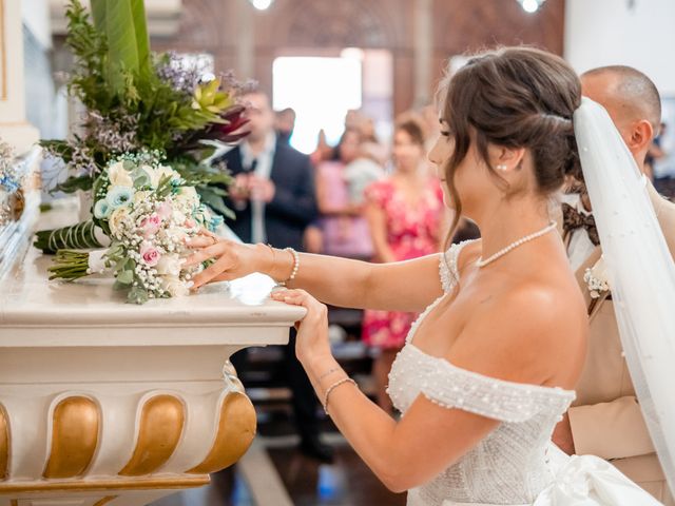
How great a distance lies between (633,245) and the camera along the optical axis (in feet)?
6.79

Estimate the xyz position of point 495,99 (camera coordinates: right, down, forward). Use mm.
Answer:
(278, -271, 1816)

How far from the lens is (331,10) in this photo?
36.6 feet

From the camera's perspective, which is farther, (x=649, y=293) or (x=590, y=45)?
(x=590, y=45)

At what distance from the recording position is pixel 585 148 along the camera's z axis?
1.92 meters

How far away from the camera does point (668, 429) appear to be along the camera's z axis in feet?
6.67

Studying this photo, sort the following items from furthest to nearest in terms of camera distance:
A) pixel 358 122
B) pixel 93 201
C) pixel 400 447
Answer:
pixel 358 122
pixel 93 201
pixel 400 447

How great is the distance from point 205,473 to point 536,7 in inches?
162

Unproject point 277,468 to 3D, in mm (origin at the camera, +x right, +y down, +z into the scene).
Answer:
(-304, 1101, 5254)

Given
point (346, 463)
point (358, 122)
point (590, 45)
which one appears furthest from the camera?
point (590, 45)

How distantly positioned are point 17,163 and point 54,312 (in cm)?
104

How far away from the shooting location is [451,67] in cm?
212

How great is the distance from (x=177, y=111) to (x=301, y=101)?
867cm

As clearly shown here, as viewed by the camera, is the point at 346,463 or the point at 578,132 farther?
the point at 346,463

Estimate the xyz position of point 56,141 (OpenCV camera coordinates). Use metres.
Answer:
(-0.76, -0.30, 2.78)

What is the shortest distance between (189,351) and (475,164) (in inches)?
24.5

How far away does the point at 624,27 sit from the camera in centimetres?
1077

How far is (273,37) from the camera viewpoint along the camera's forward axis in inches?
438

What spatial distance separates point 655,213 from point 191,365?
1143 mm

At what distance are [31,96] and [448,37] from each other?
24.5ft

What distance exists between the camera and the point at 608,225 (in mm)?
2068

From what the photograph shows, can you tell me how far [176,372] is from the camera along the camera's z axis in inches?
75.4
